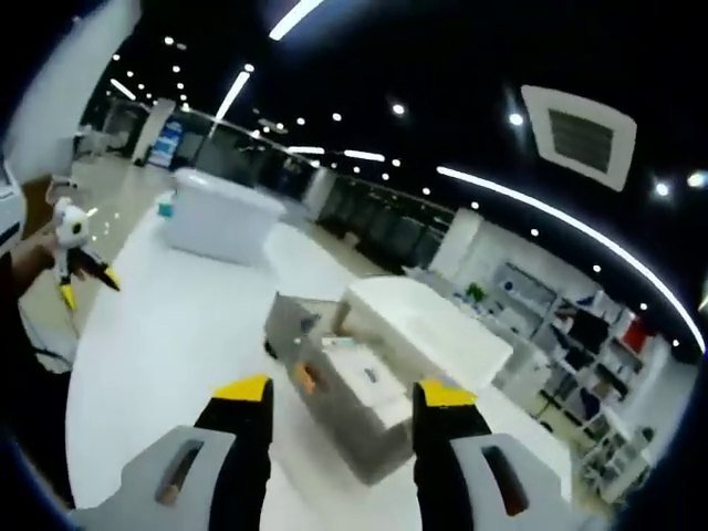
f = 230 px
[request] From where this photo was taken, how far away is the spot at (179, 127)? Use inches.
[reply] The camera is 180.9 in from the spot at (179, 127).
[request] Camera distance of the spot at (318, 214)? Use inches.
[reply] About 259.7 in from the camera.
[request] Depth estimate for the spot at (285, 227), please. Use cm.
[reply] Approximately 185.8 cm.
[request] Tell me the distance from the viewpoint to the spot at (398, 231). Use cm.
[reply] Roughly 550.6 cm from the viewpoint.
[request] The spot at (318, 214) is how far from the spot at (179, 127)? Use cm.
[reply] I'd say 527.7 cm.
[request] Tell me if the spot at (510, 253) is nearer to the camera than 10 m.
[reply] Yes.
